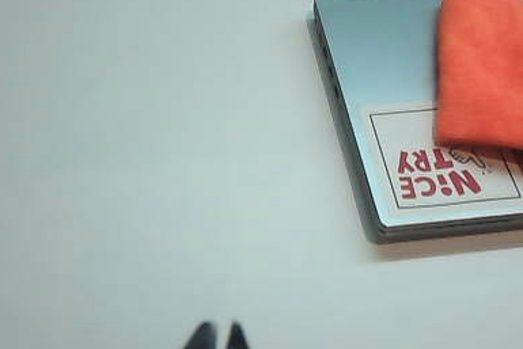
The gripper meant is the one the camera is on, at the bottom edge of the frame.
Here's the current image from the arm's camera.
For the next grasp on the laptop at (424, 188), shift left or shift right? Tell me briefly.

Looks like right.

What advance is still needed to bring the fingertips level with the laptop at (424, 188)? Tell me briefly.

I'd say 9.5 in.

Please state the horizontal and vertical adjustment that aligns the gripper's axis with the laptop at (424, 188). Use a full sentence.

It's 3.7 in to the right and 5.9 in down in the gripper's frame.

